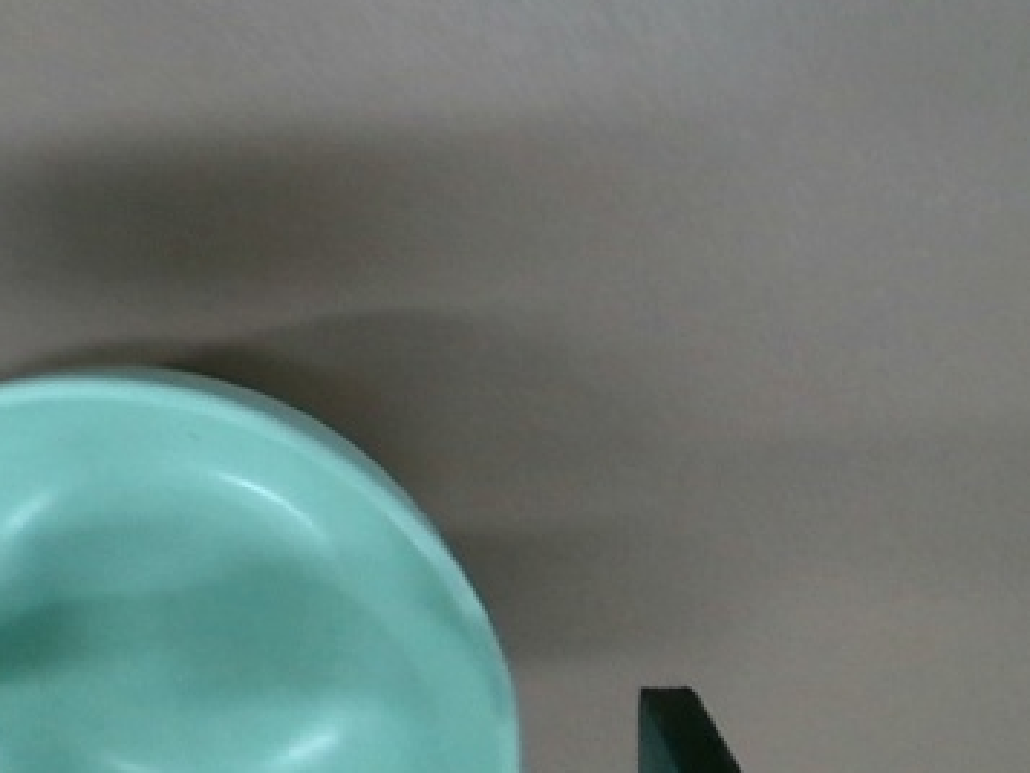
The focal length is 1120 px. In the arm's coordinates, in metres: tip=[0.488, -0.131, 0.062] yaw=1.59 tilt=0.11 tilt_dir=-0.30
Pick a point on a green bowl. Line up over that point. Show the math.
Green bowl: pixel (229, 656)
Spot straight below the gripper: (337, 565)
Gap right in the picture ≈ -0.021 m
Gap up in the picture ≈ -0.021 m
Picture right, in the arm's axes = (cos(yaw), sin(yaw)) = (cos(1.59), sin(1.59)) = (-0.019, 1.000)
Picture up, in the arm's axes = (-sin(yaw), cos(yaw)) = (-1.000, -0.019)
Move = gap right · picture right + gap up · picture up = -0.021 · (-0.019, 1.000) + (-0.021) · (-1.000, -0.019) = (0.021, -0.021) m
Target = tip + move = (0.488, -0.131) + (0.021, -0.021) = (0.509, -0.152) m
Length of the move = √(0.021² + (-0.021)²) = 0.030 m
Lined up before the move (within 0.02 m)? 0.030 ≥ 0.02, so no
